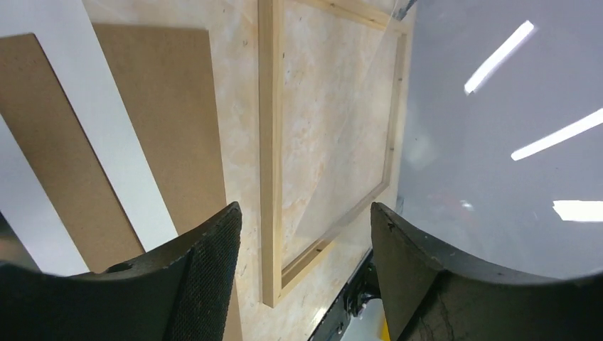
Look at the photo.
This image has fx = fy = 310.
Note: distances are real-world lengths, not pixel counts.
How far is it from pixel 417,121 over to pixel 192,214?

70.9 centimetres.

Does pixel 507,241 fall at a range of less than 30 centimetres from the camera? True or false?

False.

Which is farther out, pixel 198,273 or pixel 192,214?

Pixel 192,214.

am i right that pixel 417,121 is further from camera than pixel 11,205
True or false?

True.

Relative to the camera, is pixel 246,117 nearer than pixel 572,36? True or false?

True.

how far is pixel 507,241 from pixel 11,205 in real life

96.0 centimetres.

